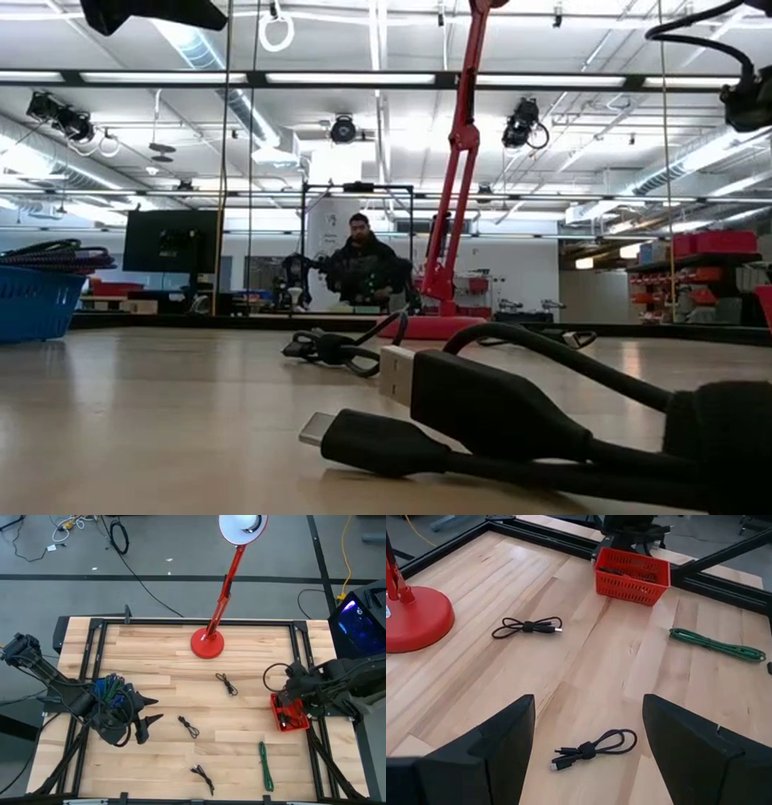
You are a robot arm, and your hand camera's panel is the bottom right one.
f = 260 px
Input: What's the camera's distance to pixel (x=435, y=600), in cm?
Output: 44.6 centimetres
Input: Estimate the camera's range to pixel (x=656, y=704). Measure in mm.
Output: 95 millimetres
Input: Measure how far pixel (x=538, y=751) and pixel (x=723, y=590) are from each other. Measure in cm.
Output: 55.4 centimetres
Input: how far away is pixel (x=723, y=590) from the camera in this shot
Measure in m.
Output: 0.613 metres
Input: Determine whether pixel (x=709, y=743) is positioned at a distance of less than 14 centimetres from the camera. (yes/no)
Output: Yes
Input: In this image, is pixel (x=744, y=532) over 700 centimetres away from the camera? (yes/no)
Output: No
